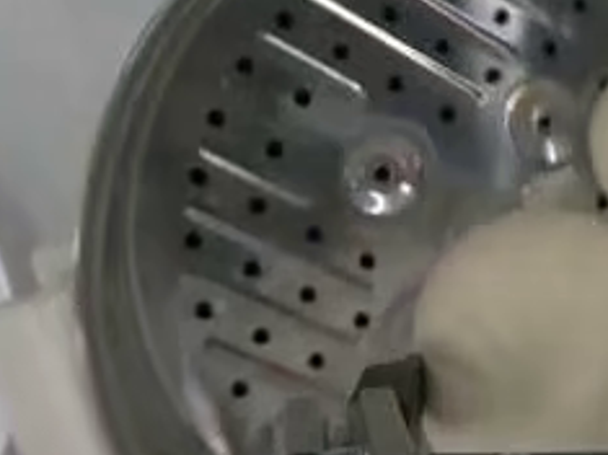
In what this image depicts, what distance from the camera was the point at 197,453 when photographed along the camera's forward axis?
0.355 metres

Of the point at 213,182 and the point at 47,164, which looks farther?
the point at 47,164

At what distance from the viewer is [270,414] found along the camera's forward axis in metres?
0.364

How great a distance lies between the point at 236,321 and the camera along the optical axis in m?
0.357

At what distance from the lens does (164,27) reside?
26.3 centimetres

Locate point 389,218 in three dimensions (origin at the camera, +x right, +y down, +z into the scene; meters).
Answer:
(0.035, -0.004, 0.353)

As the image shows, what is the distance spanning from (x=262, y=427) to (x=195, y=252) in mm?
77

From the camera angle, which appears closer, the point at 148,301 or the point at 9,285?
the point at 148,301

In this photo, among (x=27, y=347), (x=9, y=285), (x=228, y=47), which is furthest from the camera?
(x=9, y=285)

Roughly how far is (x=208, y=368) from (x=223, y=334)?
0.014 m

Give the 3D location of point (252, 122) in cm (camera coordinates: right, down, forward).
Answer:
(-1.8, -4.1, 34.3)

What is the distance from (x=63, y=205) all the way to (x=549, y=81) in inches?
10.68

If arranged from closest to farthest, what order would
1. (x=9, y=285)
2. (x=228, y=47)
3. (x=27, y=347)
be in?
(x=27, y=347), (x=228, y=47), (x=9, y=285)

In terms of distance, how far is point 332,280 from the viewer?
35.6cm

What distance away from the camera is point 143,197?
1.130 feet

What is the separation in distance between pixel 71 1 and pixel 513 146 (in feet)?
0.833

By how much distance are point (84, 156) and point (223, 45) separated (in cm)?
17.6

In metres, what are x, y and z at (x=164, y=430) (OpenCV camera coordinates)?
(-0.048, 0.074, 0.338)

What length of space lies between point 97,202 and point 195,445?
123 mm

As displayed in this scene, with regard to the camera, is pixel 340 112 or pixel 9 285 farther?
pixel 9 285

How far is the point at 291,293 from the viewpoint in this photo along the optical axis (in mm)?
356

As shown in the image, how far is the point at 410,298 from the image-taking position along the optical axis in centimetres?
35.9

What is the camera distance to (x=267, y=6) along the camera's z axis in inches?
13.14
